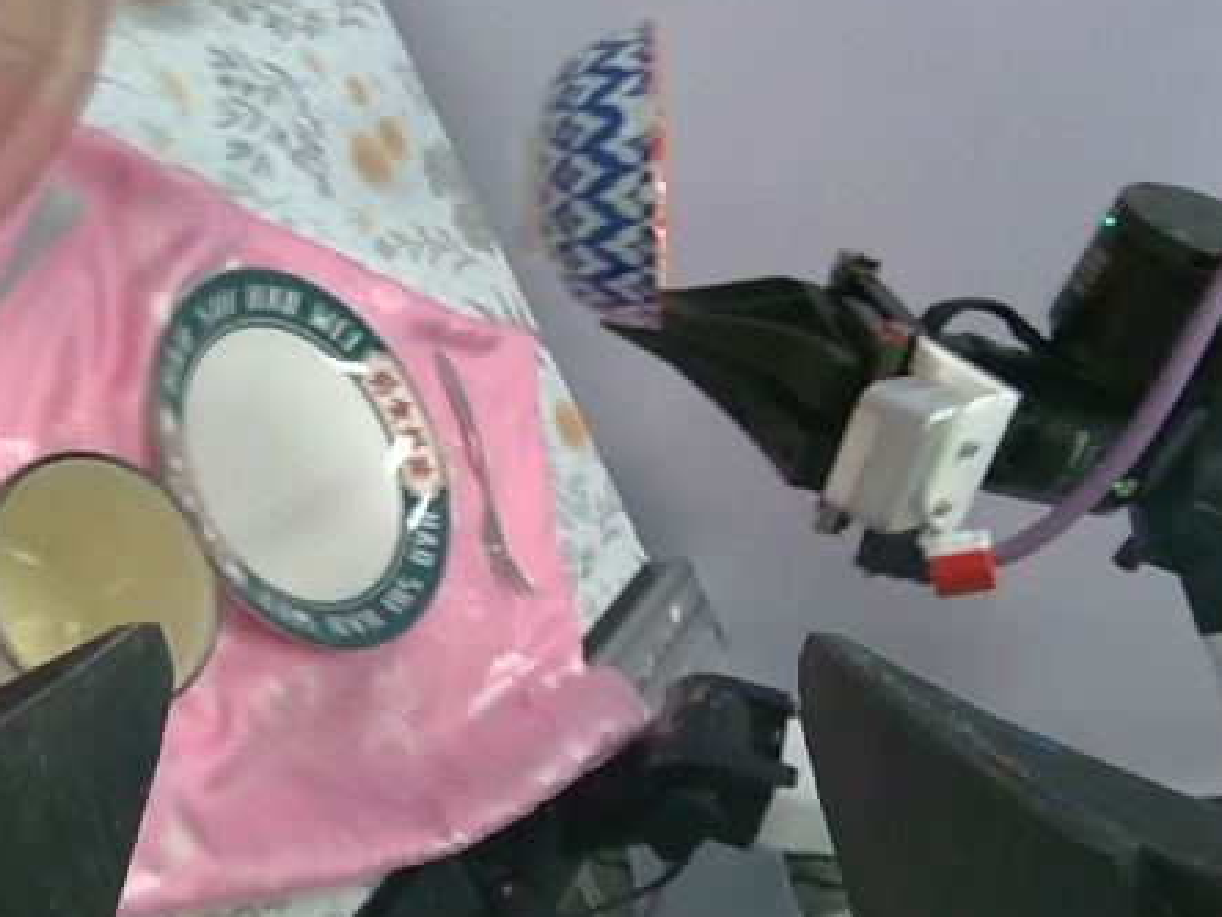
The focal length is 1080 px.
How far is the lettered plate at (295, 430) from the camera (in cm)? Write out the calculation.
Real span ≈ 19.8 cm
Edge pixels: (200, 283), (405, 629)
Span in pixels = √((405 - 200)² + (629 - 283)²) = 402 px
Distance = focal length · real span / span in pixels = 1080 · 19.8 / 402 = 53.2 cm
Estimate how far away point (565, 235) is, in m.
0.387
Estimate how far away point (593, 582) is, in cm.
77.1
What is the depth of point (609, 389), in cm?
85.2
